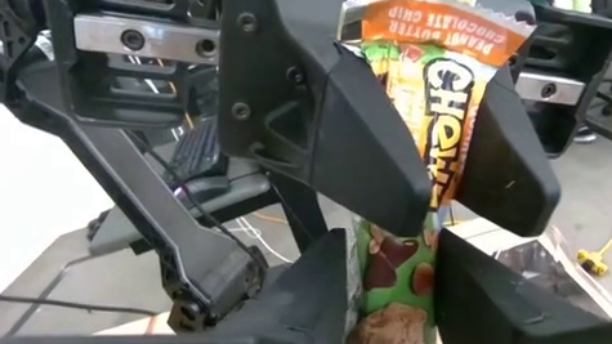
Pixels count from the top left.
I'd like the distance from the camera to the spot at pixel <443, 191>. 8.5 cm.
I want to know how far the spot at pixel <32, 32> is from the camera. That's 35.1 cm.
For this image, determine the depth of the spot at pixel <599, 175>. Depth: 196.6 cm.
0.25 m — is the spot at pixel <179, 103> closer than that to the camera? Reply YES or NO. YES
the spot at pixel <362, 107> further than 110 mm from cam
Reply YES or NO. NO
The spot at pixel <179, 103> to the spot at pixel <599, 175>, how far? roughly 237.6 cm
